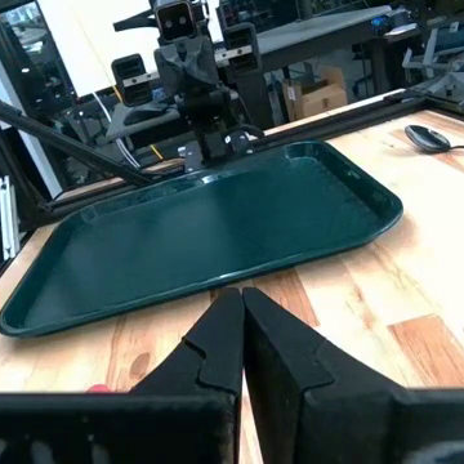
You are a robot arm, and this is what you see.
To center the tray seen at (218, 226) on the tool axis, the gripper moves 1 centimeter right and 13 centimeters down.
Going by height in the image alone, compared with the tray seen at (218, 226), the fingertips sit lower.
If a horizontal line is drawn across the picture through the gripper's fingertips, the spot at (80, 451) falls below it.
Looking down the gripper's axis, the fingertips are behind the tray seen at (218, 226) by 42 centimeters.
